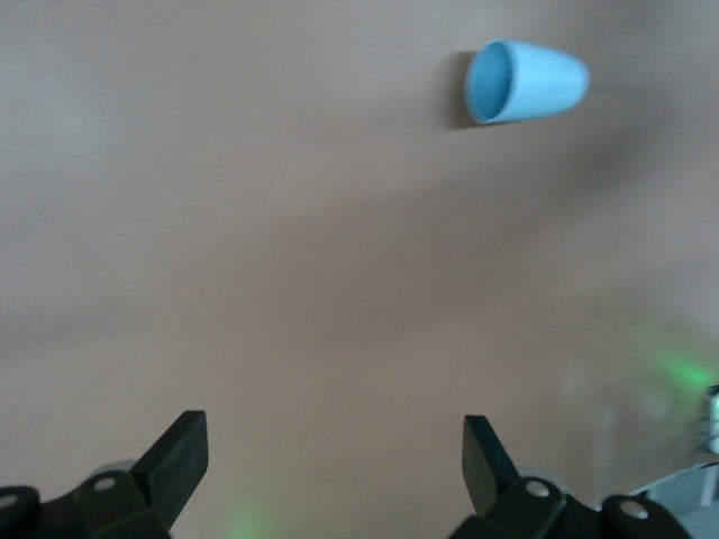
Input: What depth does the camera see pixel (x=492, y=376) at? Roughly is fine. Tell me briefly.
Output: The estimated depth of pixel (x=492, y=376) from the camera is 25 in.
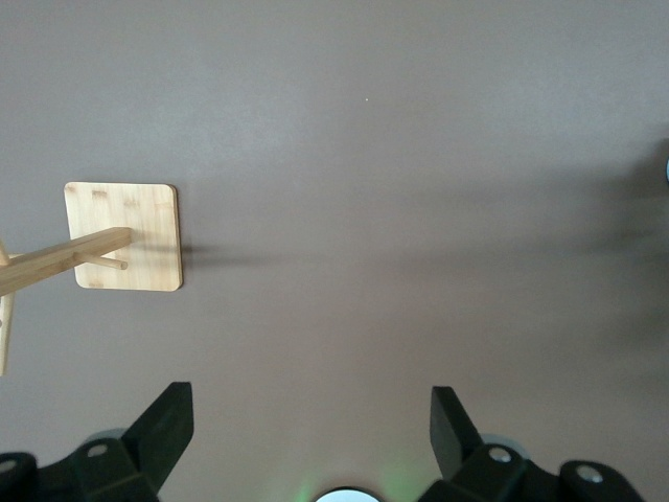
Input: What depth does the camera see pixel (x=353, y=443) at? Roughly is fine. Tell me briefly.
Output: The estimated depth of pixel (x=353, y=443) from the camera is 27 in.
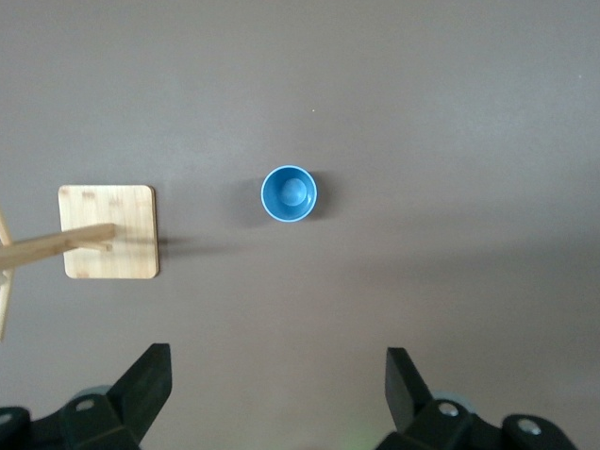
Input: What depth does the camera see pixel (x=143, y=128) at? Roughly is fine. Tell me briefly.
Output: The estimated depth of pixel (x=143, y=128) from the camera is 24 in.
